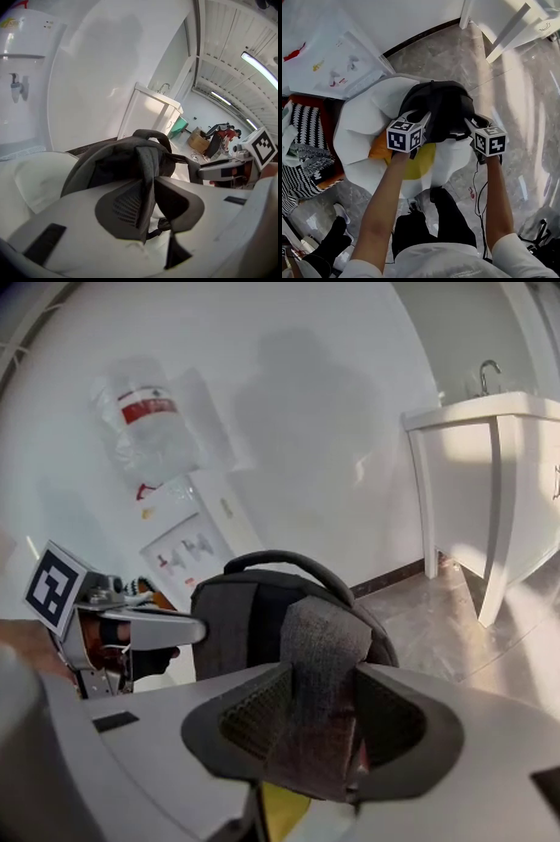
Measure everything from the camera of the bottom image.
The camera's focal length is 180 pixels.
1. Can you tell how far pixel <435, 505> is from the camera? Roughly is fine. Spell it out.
fifty-nine centimetres
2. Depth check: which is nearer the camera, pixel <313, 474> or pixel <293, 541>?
pixel <313, 474>
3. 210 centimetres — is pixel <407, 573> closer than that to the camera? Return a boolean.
true
